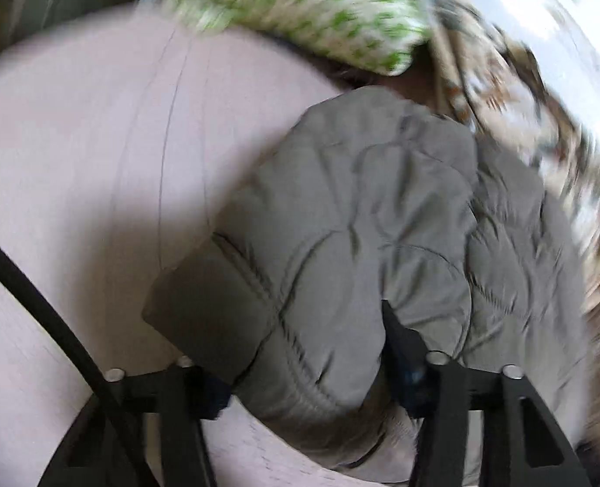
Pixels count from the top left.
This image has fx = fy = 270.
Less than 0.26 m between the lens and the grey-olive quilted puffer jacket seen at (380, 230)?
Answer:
Yes.
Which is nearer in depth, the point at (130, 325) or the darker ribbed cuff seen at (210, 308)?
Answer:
The darker ribbed cuff seen at (210, 308).
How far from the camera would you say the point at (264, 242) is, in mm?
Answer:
95 mm.
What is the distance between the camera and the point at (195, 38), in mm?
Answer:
309 mm.
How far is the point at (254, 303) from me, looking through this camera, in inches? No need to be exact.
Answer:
3 in.
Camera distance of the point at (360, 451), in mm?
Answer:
80 mm.
